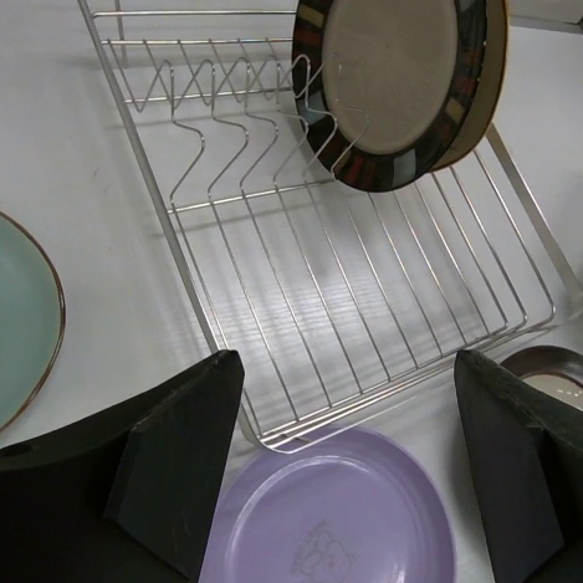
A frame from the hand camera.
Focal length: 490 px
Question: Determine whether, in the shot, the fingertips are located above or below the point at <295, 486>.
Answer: above

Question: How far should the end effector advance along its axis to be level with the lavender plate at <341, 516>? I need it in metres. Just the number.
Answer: 0.029

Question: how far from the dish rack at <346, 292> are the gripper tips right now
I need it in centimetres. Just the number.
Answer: 30.3

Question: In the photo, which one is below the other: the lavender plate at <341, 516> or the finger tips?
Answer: the lavender plate at <341, 516>

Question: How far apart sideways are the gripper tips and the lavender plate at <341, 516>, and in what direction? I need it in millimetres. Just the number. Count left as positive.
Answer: 13

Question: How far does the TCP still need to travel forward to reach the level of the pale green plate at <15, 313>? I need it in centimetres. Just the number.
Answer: 12.5

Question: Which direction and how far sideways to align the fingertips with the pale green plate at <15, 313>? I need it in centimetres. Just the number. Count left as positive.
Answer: 23.6

